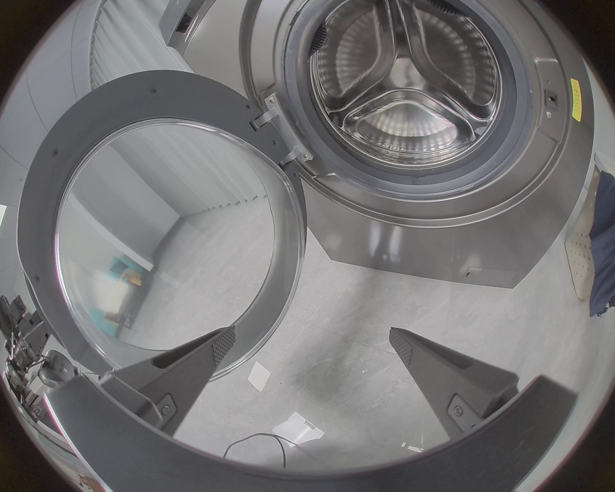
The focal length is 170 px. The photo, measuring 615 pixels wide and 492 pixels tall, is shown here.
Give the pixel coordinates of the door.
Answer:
(45, 192)

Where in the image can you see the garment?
[605,249]

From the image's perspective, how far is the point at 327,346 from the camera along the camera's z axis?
0.452 meters

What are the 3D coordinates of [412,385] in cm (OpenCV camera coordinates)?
(25.1, 33.7, 28.6)

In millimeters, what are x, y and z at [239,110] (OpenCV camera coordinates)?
(-99, -195, 189)

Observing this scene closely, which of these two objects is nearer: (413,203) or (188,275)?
(413,203)

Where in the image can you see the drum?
[405, 84]

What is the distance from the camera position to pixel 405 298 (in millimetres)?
428

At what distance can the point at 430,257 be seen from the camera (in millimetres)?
335

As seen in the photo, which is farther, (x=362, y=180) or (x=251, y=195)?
(x=251, y=195)

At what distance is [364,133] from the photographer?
0.431 meters

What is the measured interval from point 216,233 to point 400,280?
155.7 cm

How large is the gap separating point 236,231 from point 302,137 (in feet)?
3.696

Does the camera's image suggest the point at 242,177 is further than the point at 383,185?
Yes

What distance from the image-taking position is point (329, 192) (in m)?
0.335

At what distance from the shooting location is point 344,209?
351 mm

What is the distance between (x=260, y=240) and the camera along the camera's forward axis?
98.4cm

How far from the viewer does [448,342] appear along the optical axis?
300mm

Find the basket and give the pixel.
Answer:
(579, 257)

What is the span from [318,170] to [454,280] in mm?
445

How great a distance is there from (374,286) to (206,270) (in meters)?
1.157
